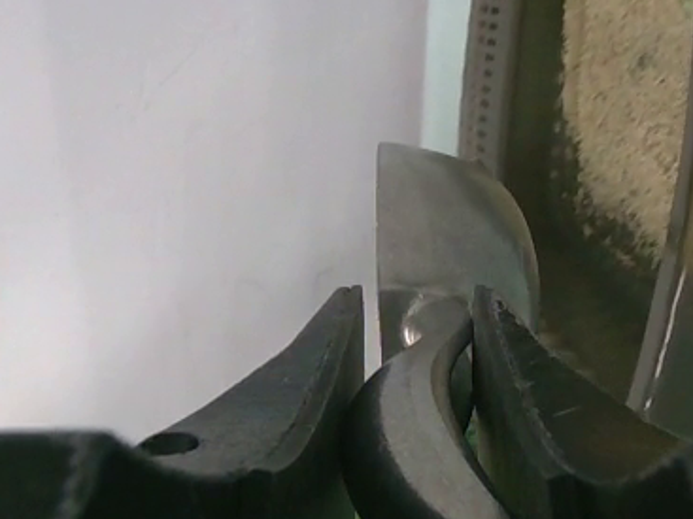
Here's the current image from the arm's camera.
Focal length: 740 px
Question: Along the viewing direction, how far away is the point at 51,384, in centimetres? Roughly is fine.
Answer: Around 105 cm.

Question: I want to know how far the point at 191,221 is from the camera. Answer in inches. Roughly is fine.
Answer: Around 39 in.

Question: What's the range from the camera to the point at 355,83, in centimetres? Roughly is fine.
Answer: Around 93 cm.

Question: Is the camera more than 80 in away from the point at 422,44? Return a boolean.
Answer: False

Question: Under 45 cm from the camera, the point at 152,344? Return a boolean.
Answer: False

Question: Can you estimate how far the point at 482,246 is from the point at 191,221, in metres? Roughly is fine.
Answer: Around 0.85 m.

